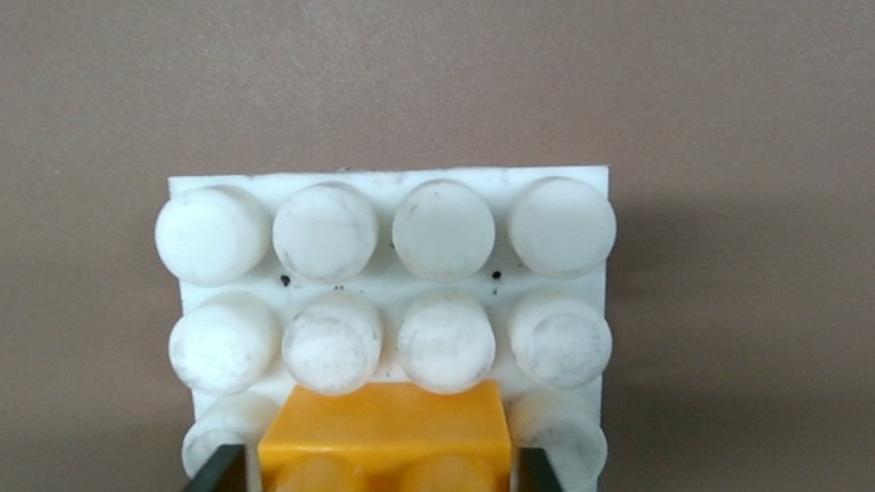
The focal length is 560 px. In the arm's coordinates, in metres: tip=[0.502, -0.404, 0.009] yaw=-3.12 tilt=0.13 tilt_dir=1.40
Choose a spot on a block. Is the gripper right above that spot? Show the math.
Block: at (387, 424)
Going straight down, the gripper lands at: (383, 467)
Offset right in the image ≈ 0.003 m
Offset up in the image ≈ 0.023 m
Image right, in the arm's axes = (cos(yaw), sin(yaw)) = (cos(-3.12), sin(-3.12)) = (-1.000, -0.022)
Image up, in the arm's axes = (-sin(yaw), cos(yaw)) = (0.022, -1.000)
Move = offset right * image right + offset up * image up = 0.003 * (-1.000, -0.022) + 0.023 * (0.022, -1.000) = (-0.002, -0.023) m
Target = tip + move = (0.502, -0.404) + (-0.002, -0.023) = (0.500, -0.427) m
Distance to move = sqrt((-0.002)^2 + (-0.023)^2) = 0.023 m
Lined up (within 0.02 m)? 0.023 >= 0.02, so no
